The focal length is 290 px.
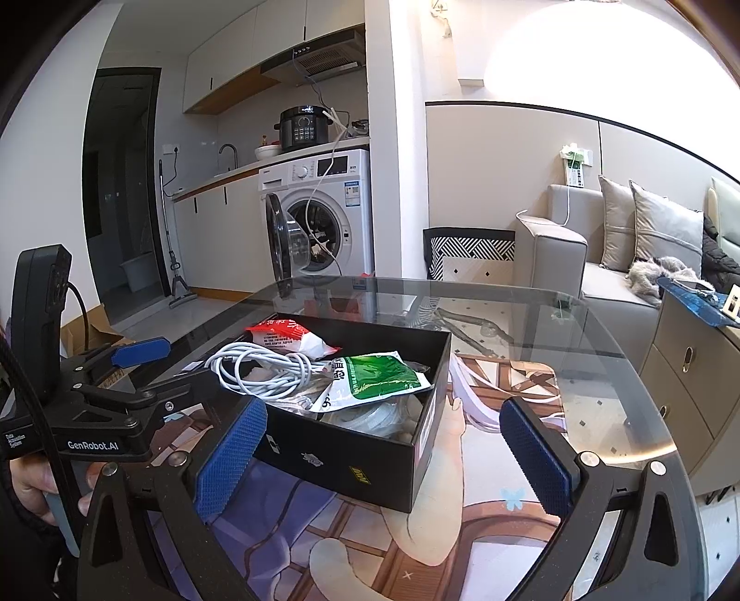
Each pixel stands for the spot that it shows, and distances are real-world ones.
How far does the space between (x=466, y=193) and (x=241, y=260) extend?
1.480m

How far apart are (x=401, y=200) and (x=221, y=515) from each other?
119.9 centimetres

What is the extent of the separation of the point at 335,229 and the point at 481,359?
1.079 meters

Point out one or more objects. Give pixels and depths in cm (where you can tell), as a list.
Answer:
- black open box (370,467): 14.1 cm
- round glass table (578,333)

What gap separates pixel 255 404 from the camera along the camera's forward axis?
0.323 feet

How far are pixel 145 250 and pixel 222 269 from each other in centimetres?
161.9

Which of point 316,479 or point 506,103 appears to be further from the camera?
point 506,103

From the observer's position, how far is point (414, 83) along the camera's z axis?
1.108m

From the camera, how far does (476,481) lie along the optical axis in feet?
0.563

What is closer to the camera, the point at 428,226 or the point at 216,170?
the point at 428,226

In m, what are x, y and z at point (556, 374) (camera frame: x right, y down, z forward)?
(0.199, 0.062, 0.281)

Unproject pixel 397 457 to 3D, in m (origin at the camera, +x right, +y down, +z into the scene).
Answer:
(0.007, 0.068, 0.130)

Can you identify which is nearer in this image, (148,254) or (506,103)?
(506,103)

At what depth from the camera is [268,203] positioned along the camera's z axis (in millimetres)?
1112

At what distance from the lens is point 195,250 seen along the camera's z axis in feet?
5.982

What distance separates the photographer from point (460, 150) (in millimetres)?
1374

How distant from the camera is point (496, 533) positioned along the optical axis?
0.131 m

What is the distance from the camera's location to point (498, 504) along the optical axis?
0.496 ft
